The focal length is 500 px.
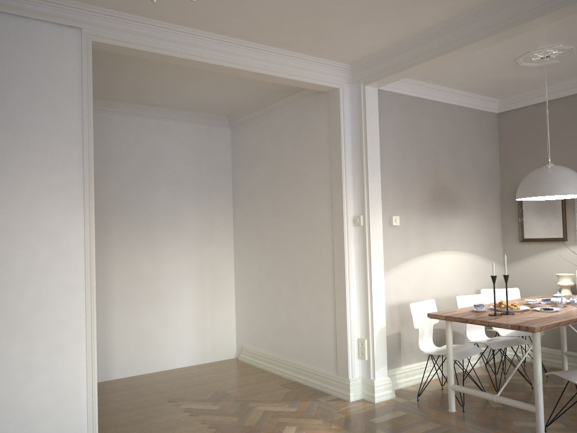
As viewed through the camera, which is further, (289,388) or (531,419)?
(289,388)

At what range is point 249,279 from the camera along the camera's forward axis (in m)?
5.52

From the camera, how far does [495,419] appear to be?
11.9 feet

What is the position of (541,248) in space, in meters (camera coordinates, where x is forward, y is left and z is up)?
(5.12, -2.59, -0.25)

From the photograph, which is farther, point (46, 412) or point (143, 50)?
point (143, 50)

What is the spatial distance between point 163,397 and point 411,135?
3.27 m

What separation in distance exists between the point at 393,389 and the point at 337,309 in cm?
87

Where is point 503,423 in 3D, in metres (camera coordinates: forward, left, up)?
(3.53, -1.52, -1.41)

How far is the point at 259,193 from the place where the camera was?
210 inches

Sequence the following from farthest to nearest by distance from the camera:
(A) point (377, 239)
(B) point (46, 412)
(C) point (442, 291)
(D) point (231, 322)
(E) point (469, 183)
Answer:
(D) point (231, 322) → (E) point (469, 183) → (C) point (442, 291) → (A) point (377, 239) → (B) point (46, 412)

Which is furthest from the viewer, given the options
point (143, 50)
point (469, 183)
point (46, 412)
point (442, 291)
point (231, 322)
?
point (231, 322)

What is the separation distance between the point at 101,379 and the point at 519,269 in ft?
14.6

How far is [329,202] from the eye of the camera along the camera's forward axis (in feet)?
14.3

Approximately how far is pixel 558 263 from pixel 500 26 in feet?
9.17

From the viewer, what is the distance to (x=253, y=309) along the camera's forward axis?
5.45m

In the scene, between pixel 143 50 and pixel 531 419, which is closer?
pixel 143 50

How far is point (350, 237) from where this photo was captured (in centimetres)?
420

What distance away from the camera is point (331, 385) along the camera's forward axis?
432 centimetres

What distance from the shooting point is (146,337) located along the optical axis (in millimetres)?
5202

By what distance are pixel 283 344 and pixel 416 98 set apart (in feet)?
8.89

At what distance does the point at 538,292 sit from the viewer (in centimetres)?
514

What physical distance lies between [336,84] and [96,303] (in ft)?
10.2

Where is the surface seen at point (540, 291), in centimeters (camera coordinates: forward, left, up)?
(513, -258, -69)
